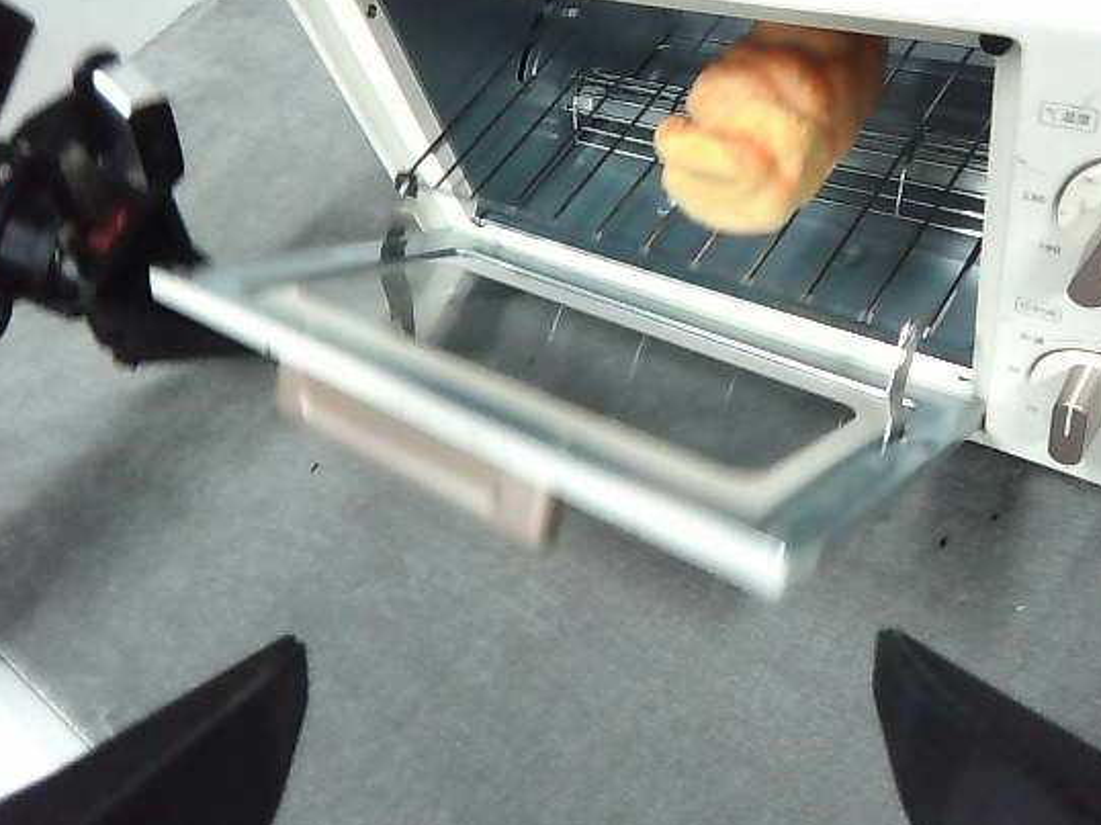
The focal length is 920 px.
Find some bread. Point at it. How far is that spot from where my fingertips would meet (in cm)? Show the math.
Where the fingertips would meet: pixel (594, 662), depth ≈ 12.3 cm
Bread: pixel (782, 105), depth ≈ 32.8 cm
Forward = object depth - fingertip depth = 32.8 - 12.3 = 20.5 cm
Right of the fingertips ≈ 6.8 cm
Down from the fingertips ≈ -14.9 cm
Distance = √(forward² + right² + down²) = √(20.5² + 6.8² + (-14.9)²) = 26.2 cm
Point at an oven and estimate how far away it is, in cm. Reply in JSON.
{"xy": [1001, 279], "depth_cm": 27.7}
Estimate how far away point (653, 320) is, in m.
0.433
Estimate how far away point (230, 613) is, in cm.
43.5
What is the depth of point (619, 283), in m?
0.436
